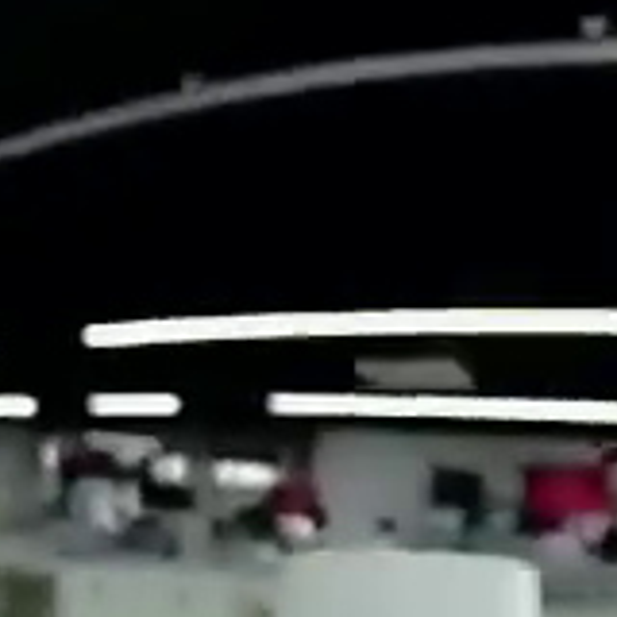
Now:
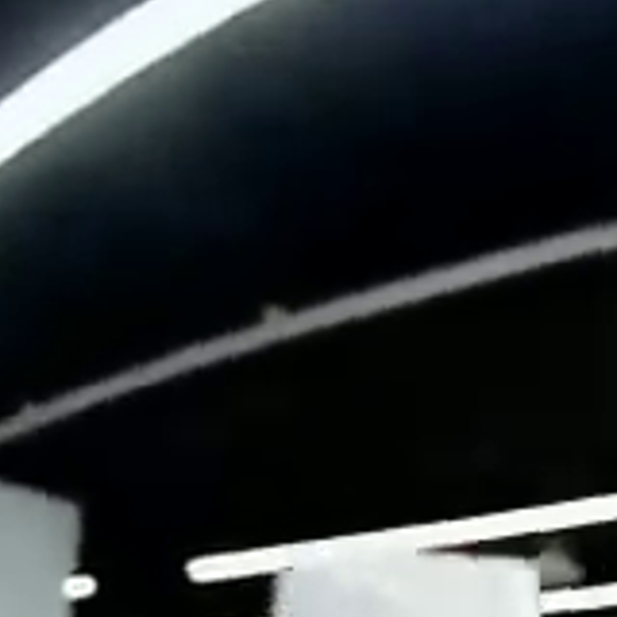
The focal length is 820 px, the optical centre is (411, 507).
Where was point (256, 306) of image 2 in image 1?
[176, 73]
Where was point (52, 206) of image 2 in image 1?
out of view
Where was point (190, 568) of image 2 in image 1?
[85, 334]
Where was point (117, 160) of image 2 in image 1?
out of view
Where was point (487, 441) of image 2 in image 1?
[396, 237]
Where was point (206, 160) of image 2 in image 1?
out of view
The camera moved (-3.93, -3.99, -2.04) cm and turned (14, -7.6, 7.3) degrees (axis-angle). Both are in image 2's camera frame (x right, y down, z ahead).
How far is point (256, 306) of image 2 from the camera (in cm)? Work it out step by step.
In image 1: (176, 73)
Lens distortion: too large to triangulate
Estimated depth ≈ 343.5 cm
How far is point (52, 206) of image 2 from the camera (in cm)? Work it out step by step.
In image 1: out of view, so can't triangulate
Estimated depth ≈ 283.1 cm
